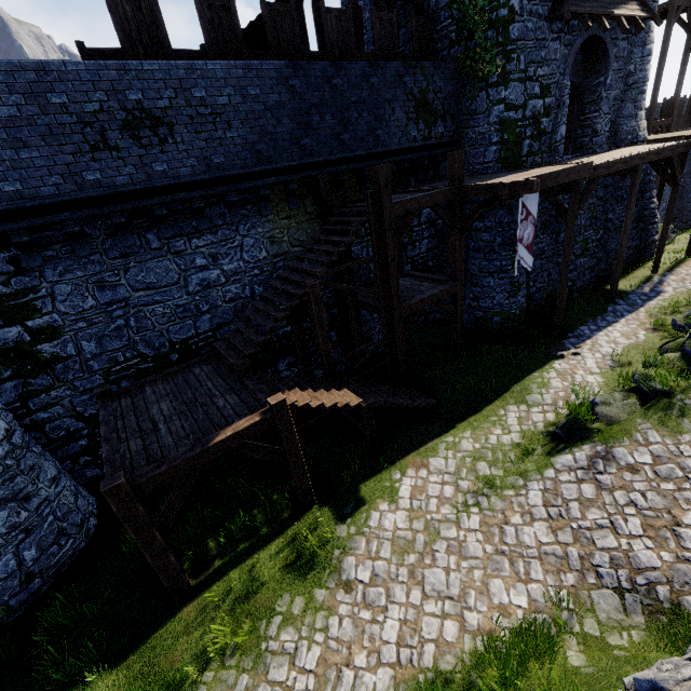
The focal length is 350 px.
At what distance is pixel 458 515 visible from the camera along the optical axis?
7543mm

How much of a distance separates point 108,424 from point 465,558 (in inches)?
309

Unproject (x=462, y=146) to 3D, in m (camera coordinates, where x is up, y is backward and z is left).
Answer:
(8.22, -14.26, -4.83)

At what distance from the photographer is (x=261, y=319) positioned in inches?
360

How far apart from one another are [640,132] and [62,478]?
25.8m

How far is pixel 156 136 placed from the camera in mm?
8484

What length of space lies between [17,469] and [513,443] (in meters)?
11.5

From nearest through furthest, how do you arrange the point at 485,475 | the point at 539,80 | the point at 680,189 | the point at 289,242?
1. the point at 485,475
2. the point at 289,242
3. the point at 539,80
4. the point at 680,189

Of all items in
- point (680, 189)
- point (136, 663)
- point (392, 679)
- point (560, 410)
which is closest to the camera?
point (392, 679)

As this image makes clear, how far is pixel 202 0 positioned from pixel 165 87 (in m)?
2.91

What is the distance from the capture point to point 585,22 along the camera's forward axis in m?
11.9

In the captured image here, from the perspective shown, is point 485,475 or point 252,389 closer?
point 252,389

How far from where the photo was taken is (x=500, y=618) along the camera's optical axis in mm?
5766

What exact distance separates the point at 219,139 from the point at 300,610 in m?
11.2

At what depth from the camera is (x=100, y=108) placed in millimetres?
7770

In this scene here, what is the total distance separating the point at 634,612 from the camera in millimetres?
5555

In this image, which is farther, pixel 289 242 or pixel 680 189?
pixel 680 189

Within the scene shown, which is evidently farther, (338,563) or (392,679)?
(338,563)

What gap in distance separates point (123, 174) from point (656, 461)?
1347 centimetres

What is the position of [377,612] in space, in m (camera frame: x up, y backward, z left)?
(-4.85, -6.27, -0.58)

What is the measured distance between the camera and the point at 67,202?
7879 millimetres

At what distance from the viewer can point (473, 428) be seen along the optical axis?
9891 millimetres

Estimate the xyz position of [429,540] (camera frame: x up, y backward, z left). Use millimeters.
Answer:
(-4059, -7195, -1743)
